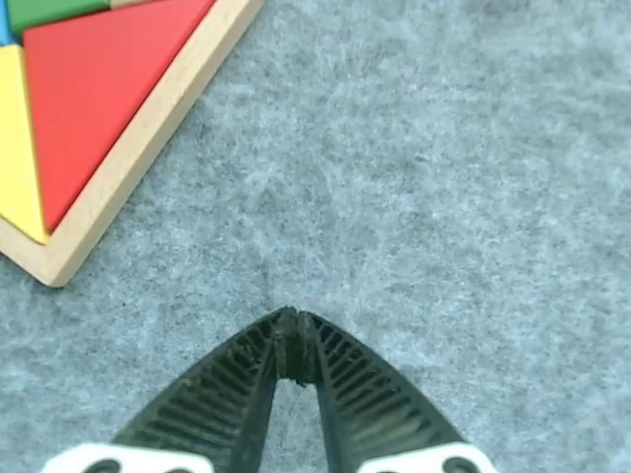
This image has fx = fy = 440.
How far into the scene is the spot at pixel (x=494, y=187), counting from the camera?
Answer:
Looks like 14.1 centimeters.
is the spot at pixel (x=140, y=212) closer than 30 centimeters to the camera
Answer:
Yes.
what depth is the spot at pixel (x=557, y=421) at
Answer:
That's 13.4 centimeters.
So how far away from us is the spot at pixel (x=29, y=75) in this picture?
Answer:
14.6 centimeters, roughly.
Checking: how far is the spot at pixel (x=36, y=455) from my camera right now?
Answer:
The spot at pixel (x=36, y=455) sits about 14.5 centimeters away.
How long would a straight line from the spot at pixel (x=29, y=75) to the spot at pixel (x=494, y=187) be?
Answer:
That's roughly 15.5 centimeters.
